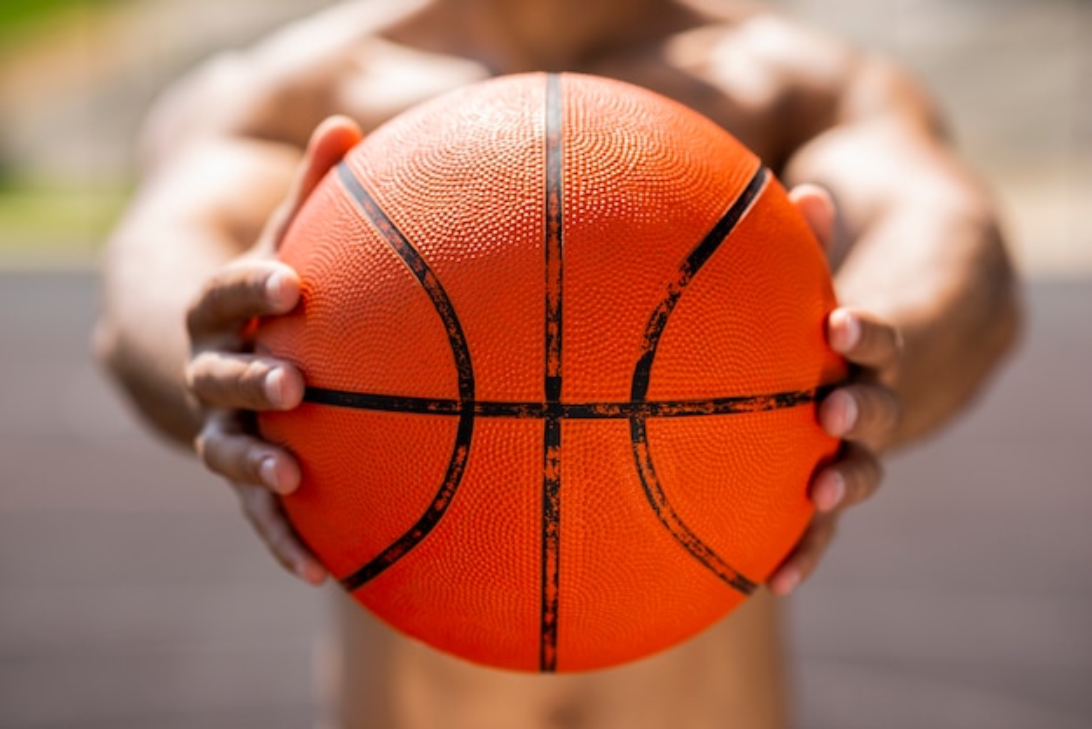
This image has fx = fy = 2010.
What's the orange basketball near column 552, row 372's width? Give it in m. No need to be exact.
I'd estimate 0.24 meters.
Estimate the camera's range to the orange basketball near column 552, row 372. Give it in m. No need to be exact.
About 0.79 meters.
